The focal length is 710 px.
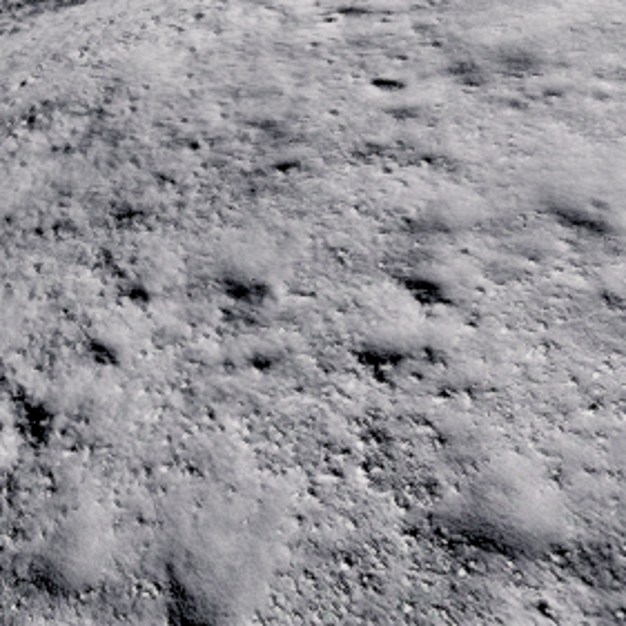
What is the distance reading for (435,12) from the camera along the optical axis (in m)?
13.4

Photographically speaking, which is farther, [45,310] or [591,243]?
[45,310]

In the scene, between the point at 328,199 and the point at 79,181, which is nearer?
the point at 328,199

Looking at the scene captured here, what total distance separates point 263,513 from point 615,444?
3.14 metres

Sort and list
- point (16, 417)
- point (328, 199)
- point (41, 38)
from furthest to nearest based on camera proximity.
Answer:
point (41, 38)
point (328, 199)
point (16, 417)

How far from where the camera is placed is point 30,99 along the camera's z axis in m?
18.3

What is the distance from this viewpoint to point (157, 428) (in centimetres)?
783

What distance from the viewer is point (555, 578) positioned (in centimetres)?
557

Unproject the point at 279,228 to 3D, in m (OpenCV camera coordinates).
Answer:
(-0.49, -1.20, 9.95)

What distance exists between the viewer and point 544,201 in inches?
339

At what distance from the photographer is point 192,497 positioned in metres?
7.03

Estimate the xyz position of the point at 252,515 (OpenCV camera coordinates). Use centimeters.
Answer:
(-57, 187, 670)

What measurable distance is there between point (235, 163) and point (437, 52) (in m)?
4.03

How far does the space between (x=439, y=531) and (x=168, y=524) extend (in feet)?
8.48

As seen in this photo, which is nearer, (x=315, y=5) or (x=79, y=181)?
(x=79, y=181)

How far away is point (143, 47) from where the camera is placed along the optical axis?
18261 millimetres

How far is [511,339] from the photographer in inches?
287

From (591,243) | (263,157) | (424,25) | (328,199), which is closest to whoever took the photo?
(591,243)

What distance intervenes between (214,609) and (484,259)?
4.70 m

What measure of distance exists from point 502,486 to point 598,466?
793mm

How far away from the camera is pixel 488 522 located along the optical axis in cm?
602

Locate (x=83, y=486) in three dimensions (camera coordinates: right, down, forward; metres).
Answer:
(-2.44, 1.83, 7.54)

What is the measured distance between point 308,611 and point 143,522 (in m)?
1.98
